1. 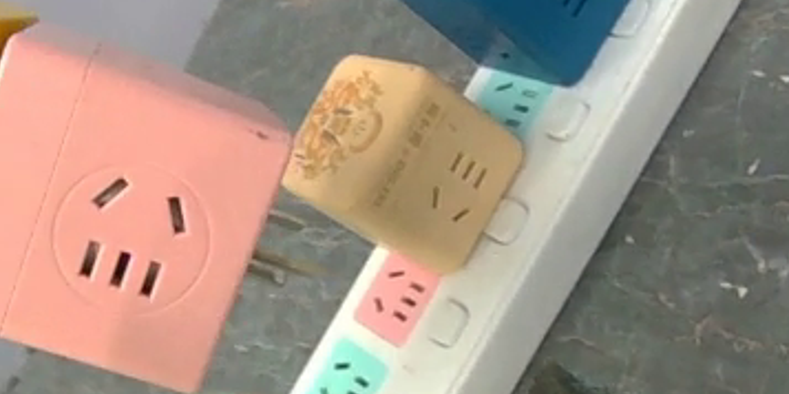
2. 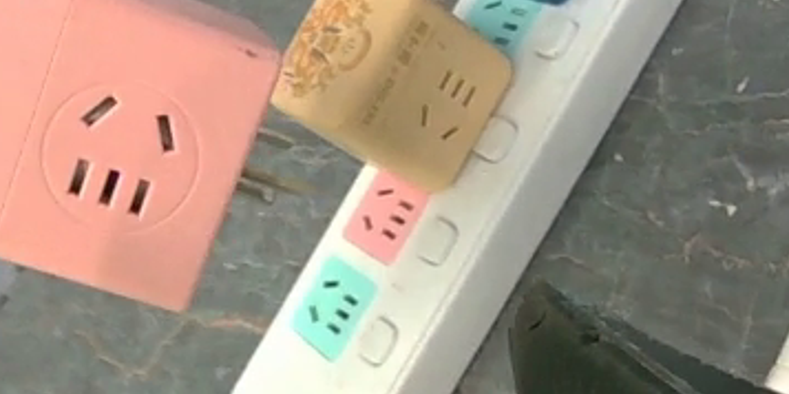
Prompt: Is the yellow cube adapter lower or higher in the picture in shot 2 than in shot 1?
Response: higher

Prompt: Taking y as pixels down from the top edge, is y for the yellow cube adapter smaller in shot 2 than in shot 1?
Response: yes

